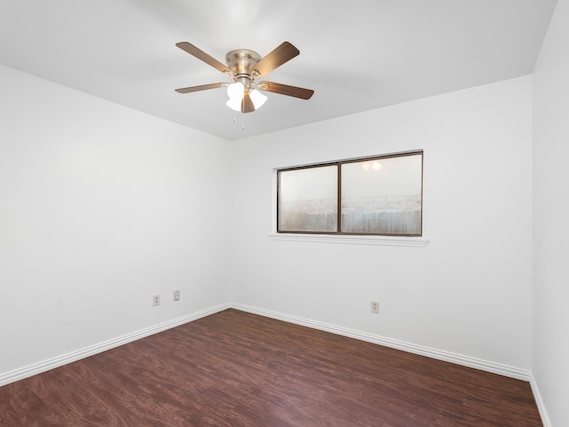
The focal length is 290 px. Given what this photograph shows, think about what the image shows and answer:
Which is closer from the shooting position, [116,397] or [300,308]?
[116,397]

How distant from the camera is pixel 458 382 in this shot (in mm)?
2298

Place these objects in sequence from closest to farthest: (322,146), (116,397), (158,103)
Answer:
(116,397), (158,103), (322,146)

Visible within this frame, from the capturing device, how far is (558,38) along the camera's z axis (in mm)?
1594

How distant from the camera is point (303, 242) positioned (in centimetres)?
357

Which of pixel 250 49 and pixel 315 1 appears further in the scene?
pixel 250 49

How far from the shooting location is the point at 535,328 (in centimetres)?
222

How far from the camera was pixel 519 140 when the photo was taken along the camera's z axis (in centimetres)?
239

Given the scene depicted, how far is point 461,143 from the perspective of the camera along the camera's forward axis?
263 cm

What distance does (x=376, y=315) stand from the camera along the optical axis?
303cm

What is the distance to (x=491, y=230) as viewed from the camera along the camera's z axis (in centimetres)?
249

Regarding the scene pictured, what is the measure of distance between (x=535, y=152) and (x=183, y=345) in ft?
11.2

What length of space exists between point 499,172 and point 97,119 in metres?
3.59

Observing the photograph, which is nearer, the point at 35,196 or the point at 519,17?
the point at 519,17

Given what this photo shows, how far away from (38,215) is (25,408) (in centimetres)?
139

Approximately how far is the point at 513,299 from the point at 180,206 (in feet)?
11.1

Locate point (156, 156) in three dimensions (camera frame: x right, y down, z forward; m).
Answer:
(-1.45, -0.64, 3.28)

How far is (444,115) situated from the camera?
8.91ft

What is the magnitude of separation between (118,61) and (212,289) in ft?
9.24

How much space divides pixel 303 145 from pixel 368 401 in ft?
8.70

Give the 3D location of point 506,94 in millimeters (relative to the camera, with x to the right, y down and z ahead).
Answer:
(1786, -958, 2432)

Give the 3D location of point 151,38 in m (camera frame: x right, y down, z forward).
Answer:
(-0.85, -1.12, 1.86)

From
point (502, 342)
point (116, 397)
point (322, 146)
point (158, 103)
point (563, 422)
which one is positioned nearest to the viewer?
point (563, 422)
